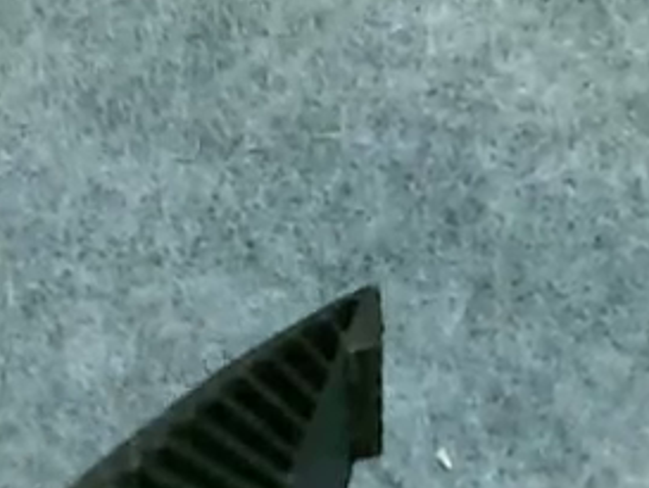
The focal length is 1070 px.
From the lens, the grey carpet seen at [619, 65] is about 14.6 centimetres away.
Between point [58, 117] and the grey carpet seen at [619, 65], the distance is 9.0 centimetres.
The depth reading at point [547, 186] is 14.8 centimetres.
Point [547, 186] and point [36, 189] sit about 8.3 centimetres from each other.
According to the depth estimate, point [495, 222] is 15.0 centimetres from the camera.
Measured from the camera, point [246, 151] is 16.6 centimetres away.
